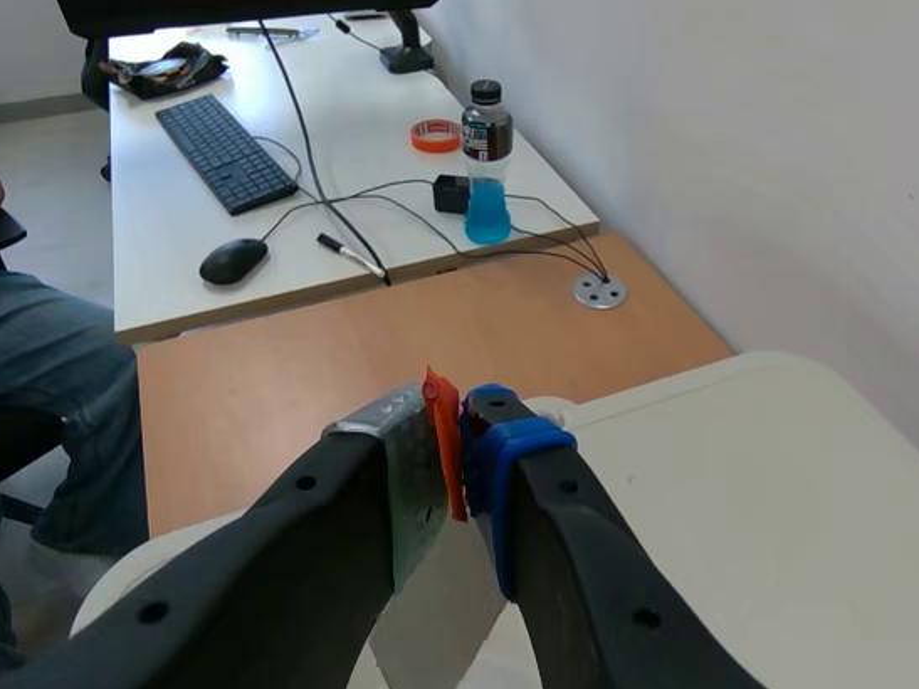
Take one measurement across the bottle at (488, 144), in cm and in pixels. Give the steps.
Real size: about 22.3 cm
Endpoints: (488, 81), (488, 244)
Apparent size = 244 - 81 = 163 px
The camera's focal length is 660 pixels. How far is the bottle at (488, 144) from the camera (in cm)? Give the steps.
Depth = focal length * real size / apparent size = 660 * 22.3 / 163 = 90.3 cm
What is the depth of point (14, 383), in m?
1.021
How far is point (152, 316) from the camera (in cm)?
83.7
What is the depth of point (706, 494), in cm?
43.8
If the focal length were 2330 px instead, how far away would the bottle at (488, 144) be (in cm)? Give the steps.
Depth = focal length * real size / apparent size = 2330 * 22.3 / 163 = 318.8 cm
